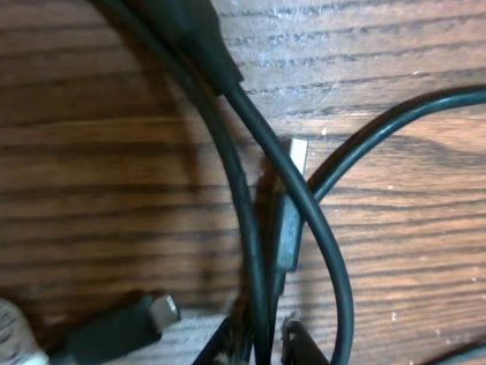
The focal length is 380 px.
- the white label tag at (16, 358) left/right from fingers: left 58 mm
- the white label tag at (16, 358) depth estimate: 88 mm
